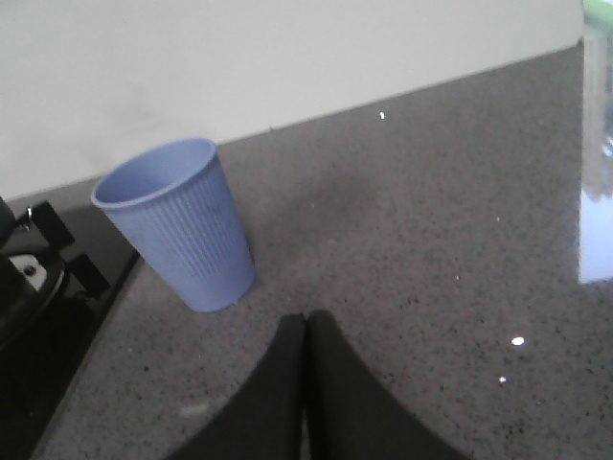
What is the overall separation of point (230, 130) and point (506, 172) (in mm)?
351

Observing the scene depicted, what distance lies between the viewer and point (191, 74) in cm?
55.9

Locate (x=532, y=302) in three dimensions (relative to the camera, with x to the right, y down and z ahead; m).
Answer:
(0.122, 0.045, 0.259)

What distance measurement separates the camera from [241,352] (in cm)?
29.4

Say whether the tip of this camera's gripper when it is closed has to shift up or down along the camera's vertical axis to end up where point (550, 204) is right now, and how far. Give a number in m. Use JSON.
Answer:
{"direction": "up", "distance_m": 0.042}

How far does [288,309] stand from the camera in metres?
0.312

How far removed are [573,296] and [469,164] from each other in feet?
0.526

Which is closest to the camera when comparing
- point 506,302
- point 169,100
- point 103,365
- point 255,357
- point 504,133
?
point 506,302

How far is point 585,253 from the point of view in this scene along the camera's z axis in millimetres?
276

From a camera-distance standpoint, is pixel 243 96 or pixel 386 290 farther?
pixel 243 96

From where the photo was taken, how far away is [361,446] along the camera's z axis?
6.2 centimetres

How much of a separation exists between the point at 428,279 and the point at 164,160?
0.197 metres

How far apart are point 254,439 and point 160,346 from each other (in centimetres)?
27.9

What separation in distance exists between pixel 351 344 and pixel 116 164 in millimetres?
482

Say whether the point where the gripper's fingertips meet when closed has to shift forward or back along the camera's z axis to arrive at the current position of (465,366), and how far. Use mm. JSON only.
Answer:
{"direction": "forward", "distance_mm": 122}

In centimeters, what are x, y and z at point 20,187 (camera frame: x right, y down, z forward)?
(-40.6, -4.6, 66.3)

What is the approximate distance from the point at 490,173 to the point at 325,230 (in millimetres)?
137

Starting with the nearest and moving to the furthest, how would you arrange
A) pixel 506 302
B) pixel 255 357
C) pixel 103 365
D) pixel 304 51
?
pixel 506 302
pixel 255 357
pixel 103 365
pixel 304 51

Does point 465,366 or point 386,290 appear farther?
point 386,290

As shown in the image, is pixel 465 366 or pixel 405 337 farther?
pixel 405 337

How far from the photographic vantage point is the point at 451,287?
28.6 centimetres

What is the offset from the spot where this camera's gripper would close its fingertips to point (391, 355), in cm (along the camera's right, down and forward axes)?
(4.4, 4.2, 14.2)

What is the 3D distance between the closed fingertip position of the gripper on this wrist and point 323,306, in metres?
0.189

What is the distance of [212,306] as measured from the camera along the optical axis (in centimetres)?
32.9

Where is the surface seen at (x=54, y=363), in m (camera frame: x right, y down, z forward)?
(-0.180, 0.101, 0.333)

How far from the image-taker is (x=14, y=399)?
0.318 meters

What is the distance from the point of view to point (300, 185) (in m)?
0.450
